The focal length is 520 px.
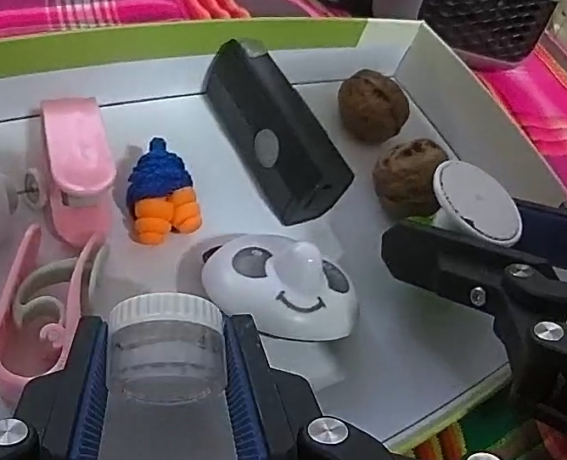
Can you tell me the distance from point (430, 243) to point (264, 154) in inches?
2.43

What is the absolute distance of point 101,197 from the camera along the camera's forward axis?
143mm

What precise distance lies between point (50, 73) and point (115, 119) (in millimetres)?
31

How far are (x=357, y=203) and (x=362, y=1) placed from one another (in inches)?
6.15

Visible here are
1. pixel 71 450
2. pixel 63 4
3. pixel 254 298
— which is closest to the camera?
pixel 71 450

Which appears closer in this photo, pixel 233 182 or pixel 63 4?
pixel 233 182

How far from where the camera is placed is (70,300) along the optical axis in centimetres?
11.6

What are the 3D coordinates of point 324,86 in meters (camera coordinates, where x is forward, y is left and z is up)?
(0.223, -0.019, 0.062)

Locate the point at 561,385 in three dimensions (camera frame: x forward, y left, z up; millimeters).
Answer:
(92, -57, -31)

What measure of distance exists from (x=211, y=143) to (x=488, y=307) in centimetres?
10.9

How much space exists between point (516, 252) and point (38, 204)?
13.9 cm

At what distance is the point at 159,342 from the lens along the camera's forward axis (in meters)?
0.11

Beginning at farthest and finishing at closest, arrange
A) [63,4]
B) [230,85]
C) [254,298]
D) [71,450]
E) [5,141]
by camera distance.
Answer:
[63,4] > [230,85] > [5,141] > [254,298] > [71,450]

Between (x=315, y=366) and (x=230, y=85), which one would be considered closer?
(x=315, y=366)

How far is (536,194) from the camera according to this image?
0.20m

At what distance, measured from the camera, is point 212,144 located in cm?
18.3

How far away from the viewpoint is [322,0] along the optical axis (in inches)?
11.20

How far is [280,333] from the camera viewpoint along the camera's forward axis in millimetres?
130

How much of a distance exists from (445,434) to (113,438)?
0.10 meters

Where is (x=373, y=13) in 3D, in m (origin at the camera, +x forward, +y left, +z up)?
(0.268, -0.054, 0.116)

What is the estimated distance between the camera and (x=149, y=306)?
110mm

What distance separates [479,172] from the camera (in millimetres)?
164

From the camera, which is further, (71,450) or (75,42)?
(75,42)
